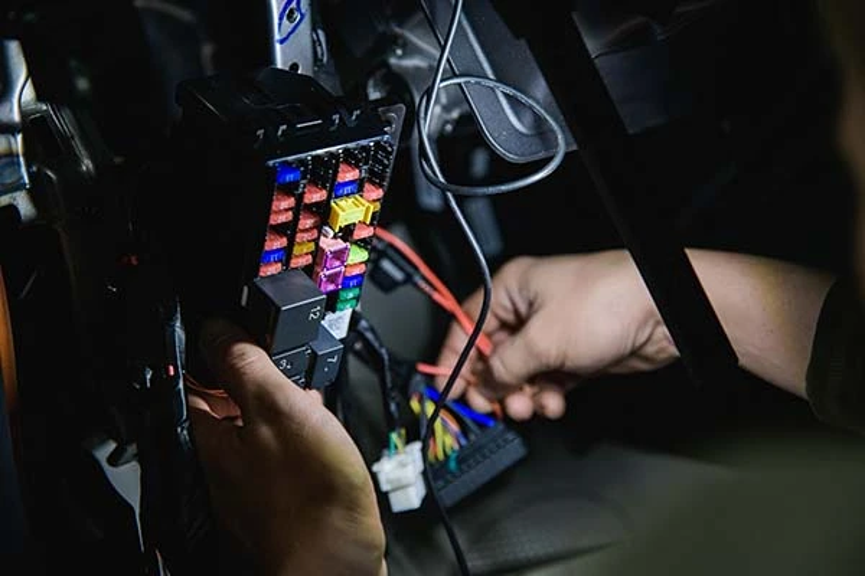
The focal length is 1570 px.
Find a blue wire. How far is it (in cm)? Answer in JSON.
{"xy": [462, 409], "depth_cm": 89.1}
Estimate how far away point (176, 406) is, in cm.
66.6
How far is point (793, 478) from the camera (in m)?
0.501
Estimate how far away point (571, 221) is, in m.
0.979
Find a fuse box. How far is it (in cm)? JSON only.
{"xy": [281, 209], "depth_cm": 63.8}
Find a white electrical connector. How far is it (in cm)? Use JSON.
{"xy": [402, 477], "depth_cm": 81.8}
